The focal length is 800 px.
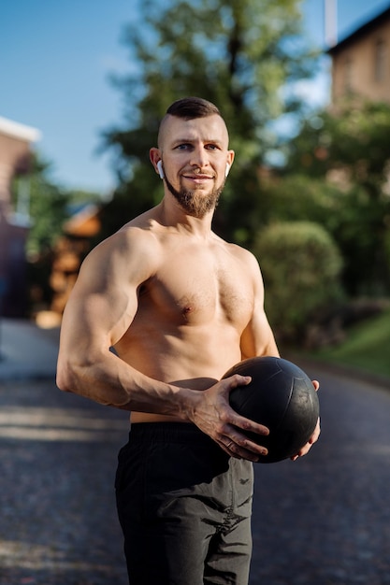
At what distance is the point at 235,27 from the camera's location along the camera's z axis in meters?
29.8

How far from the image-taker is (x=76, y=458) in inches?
324

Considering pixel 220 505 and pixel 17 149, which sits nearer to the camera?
pixel 220 505

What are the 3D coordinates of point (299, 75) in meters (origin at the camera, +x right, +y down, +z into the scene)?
(4.04, -8.39, 30.98)

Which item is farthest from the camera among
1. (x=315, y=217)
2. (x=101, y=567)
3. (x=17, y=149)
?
(x=17, y=149)

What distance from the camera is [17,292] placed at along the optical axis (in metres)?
41.2

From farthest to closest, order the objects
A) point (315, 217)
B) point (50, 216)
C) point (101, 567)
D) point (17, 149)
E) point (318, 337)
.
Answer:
1. point (50, 216)
2. point (17, 149)
3. point (315, 217)
4. point (318, 337)
5. point (101, 567)

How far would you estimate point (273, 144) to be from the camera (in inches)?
1194

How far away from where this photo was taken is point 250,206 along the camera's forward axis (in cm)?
3058

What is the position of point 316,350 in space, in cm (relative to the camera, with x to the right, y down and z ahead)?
(325, 156, 2148)

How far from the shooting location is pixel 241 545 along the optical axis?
108 inches

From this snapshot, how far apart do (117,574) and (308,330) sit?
58.3 feet

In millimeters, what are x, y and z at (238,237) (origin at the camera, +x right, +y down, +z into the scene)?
(1632, -2032, 29812)

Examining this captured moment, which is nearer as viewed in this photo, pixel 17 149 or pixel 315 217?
pixel 315 217

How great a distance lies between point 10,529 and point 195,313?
3797 mm

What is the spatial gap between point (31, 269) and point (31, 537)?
37.9 meters

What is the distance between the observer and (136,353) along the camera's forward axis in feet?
8.68

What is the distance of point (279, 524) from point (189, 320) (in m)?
3.82

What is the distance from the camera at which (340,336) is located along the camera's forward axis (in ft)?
71.5

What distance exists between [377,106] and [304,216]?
4.54 metres

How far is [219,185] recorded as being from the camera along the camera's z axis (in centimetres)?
273

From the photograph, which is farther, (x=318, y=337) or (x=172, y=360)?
(x=318, y=337)

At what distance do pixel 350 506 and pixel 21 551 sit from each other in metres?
2.78
